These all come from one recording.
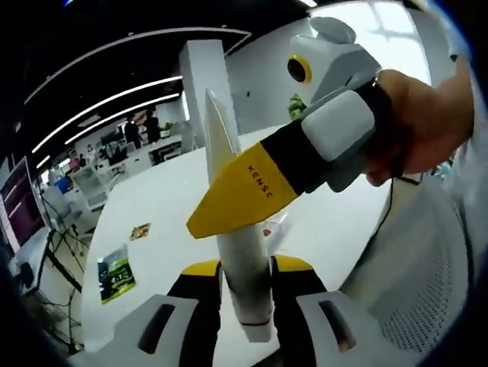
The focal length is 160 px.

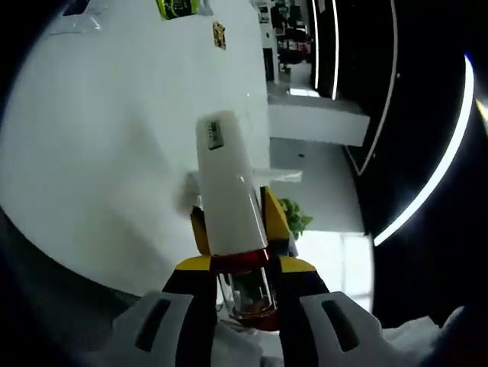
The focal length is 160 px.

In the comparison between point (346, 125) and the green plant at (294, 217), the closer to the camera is the green plant at (294, 217).
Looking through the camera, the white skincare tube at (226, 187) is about 11 cm away.
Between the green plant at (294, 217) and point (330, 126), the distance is 235 cm.
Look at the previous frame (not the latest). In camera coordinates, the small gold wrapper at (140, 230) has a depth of 37 cm.
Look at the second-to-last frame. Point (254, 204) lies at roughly 7 cm from the camera.
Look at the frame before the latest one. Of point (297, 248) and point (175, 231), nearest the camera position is point (297, 248).
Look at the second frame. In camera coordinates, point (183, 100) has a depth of 18 cm.
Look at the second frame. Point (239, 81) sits 40 cm from the camera.
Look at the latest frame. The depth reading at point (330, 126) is 261 cm.
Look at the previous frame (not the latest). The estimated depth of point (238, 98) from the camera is 343 cm.
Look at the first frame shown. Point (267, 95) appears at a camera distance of 281 cm.
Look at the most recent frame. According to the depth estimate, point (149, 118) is 13 cm from the camera.
